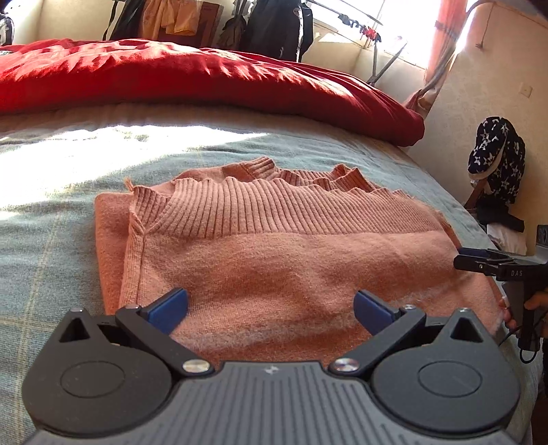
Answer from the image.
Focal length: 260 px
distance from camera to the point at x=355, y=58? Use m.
Approximately 2.171 meters.
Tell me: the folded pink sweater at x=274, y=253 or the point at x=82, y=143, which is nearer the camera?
That's the folded pink sweater at x=274, y=253.
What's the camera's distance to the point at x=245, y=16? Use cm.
132.3 centimeters, roughly.
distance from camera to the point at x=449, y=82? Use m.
Depth: 1.300 meters.
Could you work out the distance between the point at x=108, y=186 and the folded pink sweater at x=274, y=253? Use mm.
Best guess: 192 millimeters.
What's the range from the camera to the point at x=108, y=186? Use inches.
Looks like 9.0 inches.
